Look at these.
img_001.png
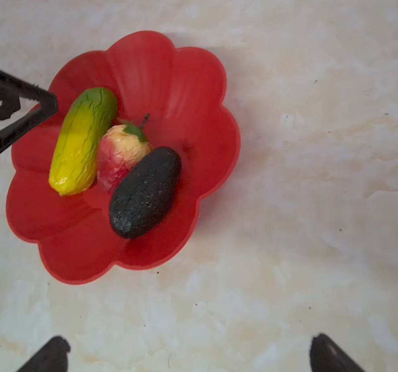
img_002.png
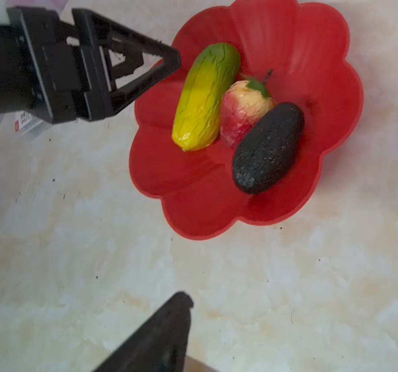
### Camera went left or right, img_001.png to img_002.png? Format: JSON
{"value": "left"}

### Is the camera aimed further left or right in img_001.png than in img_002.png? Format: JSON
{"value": "right"}

